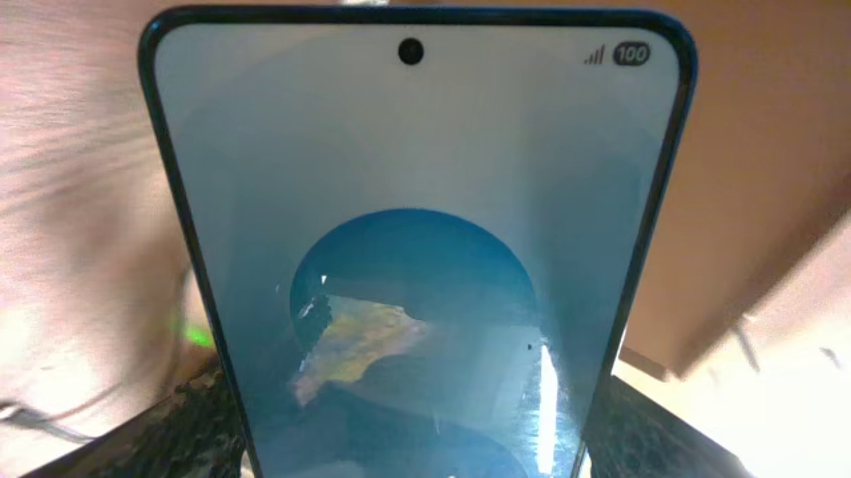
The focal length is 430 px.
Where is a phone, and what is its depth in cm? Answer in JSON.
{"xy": [418, 152], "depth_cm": 6.9}
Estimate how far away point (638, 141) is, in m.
0.067
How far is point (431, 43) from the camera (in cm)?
6.1
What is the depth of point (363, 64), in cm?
6.3
